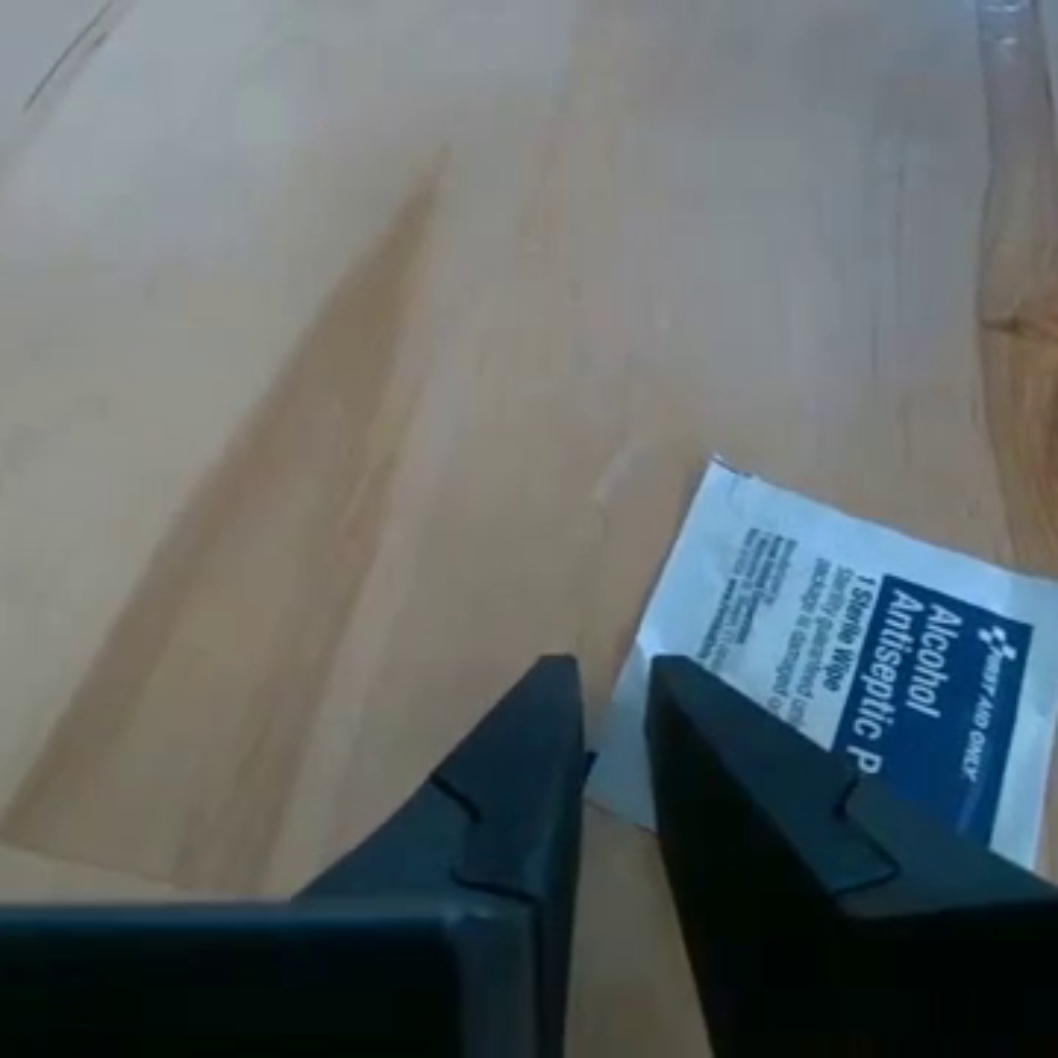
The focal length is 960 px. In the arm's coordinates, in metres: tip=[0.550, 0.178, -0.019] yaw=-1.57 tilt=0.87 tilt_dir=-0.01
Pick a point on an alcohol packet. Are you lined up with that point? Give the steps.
Alcohol packet: pixel (868, 662)
Going straight down, the gripper lands at: (629, 696)
Gap right in the picture ≈ 0.024 m
Gap up in the picture ≈ 0.000 m
Picture right, in the arm's axes = (cos(yaw), sin(yaw)) = (cos(-1.57), sin(-1.57)) = (0.001, -1.000)
Picture up, in the arm's axes = (-sin(yaw), cos(yaw)) = (1.000, 0.001)
Move = gap right · picture right + gap up · picture up = 0.024 · (0.001, -1.000) + 0.000 · (1.000, 0.001) = (0.000, -0.024) m
Goal = tip + move = (0.550, 0.178) + (0.000, -0.024) = (0.550, 0.154) m
Distance to move = √(0.000² + (-0.024)²) = 0.024 m
Lined up (within 0.02 m)? 0.024 ≥ 0.02, so no
